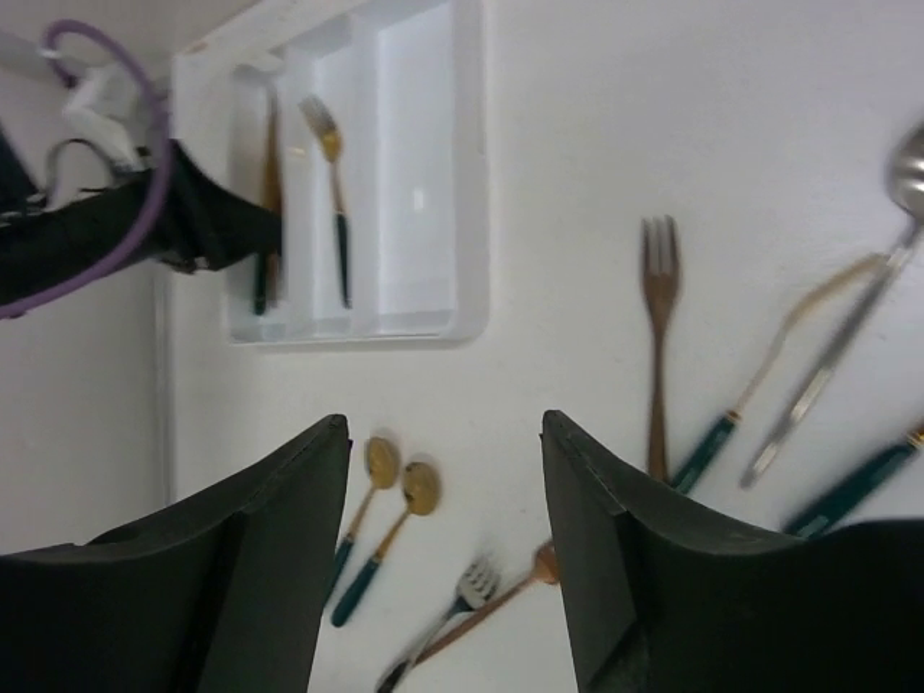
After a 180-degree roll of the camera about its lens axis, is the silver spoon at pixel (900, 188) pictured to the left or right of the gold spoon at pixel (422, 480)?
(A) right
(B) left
(B)
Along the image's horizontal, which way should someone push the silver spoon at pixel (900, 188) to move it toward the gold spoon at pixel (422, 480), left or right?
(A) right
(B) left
(B)
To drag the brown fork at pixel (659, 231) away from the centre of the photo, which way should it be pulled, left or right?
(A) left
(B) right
(B)
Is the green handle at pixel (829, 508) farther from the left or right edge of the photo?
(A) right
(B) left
(B)
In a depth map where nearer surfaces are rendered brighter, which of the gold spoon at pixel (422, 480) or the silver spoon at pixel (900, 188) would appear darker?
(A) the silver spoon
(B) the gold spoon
(B)
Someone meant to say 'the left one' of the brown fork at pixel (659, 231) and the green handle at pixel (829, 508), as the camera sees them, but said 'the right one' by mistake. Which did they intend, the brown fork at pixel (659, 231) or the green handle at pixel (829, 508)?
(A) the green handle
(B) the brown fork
(B)
